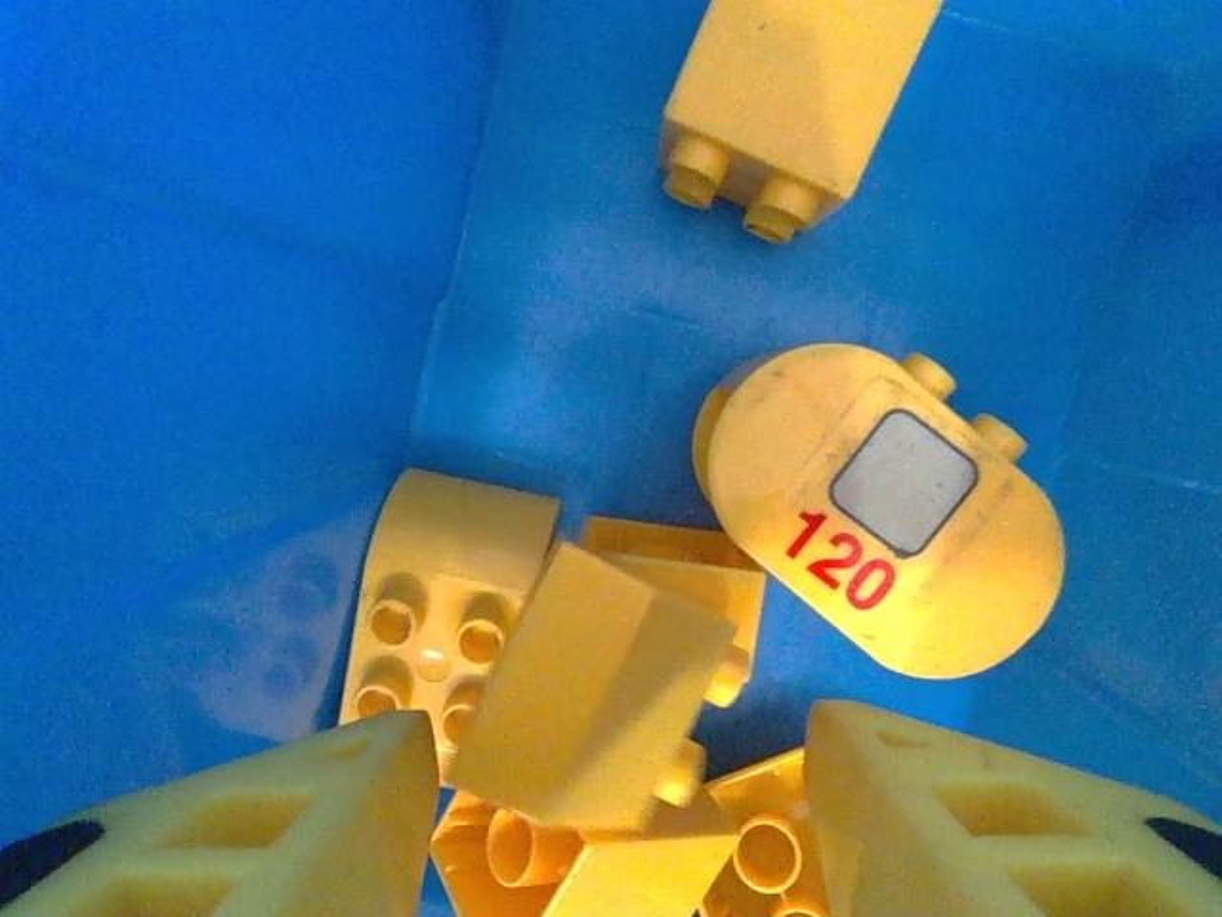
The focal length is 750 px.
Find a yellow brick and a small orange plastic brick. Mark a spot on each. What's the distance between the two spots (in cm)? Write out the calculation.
Yellow brick: pixel (575, 740), depth ≈ 9.5 cm
Small orange plastic brick: pixel (461, 545), depth ≈ 13.5 cm
Difference in the image plane ≈ 3.0 cm
Depth difference = 13.5 - 9.5 = 4.0 cm
Straight-line distance = √(difference in the image plane² + depth difference²) = √(3.0² + 4.0²) = 5.0 cm
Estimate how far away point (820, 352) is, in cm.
11.5
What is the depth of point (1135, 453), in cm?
12.2
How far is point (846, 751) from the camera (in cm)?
7.9
